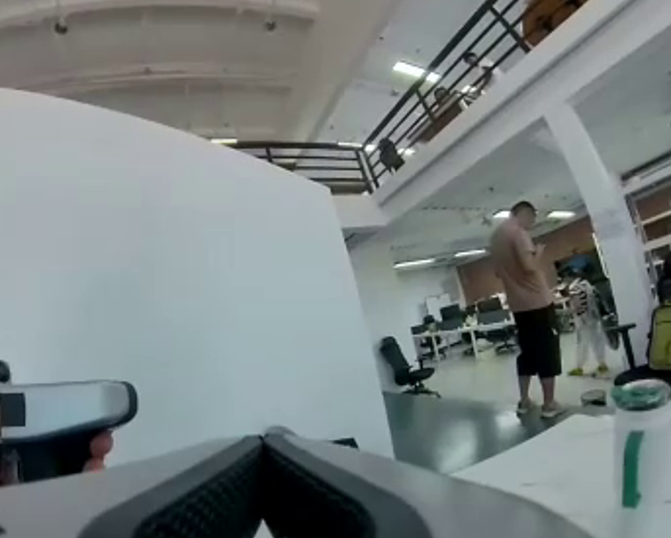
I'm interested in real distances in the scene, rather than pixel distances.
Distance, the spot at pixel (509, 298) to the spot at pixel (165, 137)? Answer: about 2.72m
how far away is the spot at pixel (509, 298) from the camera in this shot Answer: about 2.35m
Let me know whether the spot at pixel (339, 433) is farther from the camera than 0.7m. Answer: yes
